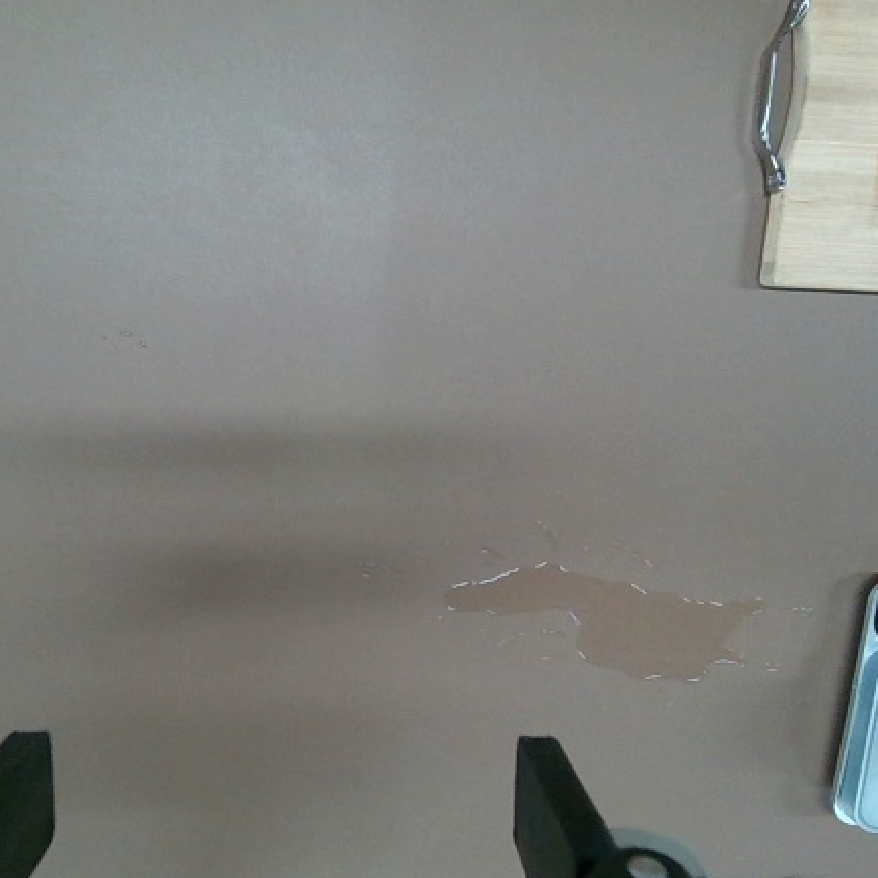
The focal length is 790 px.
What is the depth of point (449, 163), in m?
0.492
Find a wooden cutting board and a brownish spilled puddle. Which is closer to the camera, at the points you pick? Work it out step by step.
Wooden cutting board: at (832, 236), depth: about 51.7 cm
Brownish spilled puddle: at (635, 631), depth: about 57.2 cm
Comparison: 51.7 < 57.2
Answer: wooden cutting board
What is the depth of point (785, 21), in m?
0.489
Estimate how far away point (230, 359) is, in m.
0.506
